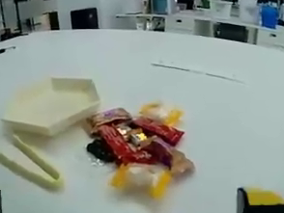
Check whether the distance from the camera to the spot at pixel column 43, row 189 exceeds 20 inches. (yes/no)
No.

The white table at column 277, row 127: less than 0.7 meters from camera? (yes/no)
Yes.

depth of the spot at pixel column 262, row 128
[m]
0.335

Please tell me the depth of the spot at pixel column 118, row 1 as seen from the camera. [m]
3.036

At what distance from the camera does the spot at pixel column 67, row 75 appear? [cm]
58.3

